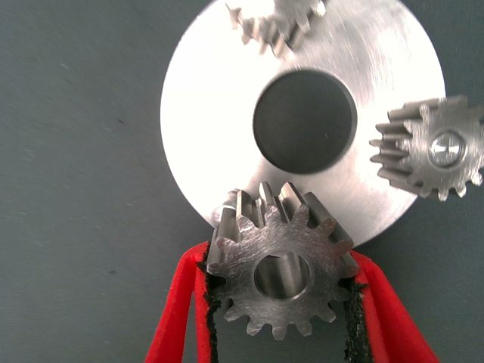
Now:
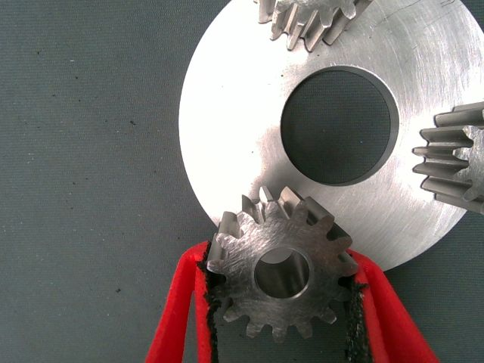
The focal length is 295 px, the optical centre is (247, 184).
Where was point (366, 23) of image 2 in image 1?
[325, 28]
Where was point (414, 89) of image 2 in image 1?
[370, 88]
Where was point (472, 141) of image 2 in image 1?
[411, 133]
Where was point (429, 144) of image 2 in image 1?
[383, 136]
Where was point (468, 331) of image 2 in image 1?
[423, 301]
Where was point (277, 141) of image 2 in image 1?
[251, 138]
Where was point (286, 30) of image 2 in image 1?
[253, 36]
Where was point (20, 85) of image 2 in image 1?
[17, 88]
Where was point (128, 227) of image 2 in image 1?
[119, 215]
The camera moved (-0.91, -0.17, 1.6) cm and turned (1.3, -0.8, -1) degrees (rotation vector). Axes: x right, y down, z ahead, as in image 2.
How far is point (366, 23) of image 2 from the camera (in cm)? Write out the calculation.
Same point in image 1: (325, 28)
Lens distortion: small
Corrected for the turn = (325, 28) rotated by (-1.3, 0.8, 1) degrees = (331, 37)
Disparity in x = 331 - 366 = -35 px
Pixels from centre = 331 - 247 = 84 px
Depth = (focal length * move right - pixels from centre * move ahead) / disparity = (295 * (-0.91) - 84 * 1.6) / (-35) = (-268.45 - 134.4) / (-35) = -402.85 / (-35) = 11.5 cm
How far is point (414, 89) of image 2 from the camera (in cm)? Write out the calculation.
Same point in image 1: (370, 88)
Lens distortion: small
Corrected for the turn = (370, 88) rotated by (-1.3, 0.8, 1) degrees = (376, 97)
Disparity in x = 376 - 414 = -38 px
Pixels from centre = 376 - 247 = 129 px
Depth = (focal length * move right - pixels from centre * move ahead) / disparity = (295 * (-0.91) - 129 * 1.6) / (-38) = (-268.45 - 206.4) / (-38) = -474.85 / (-38) = 12.5 cm
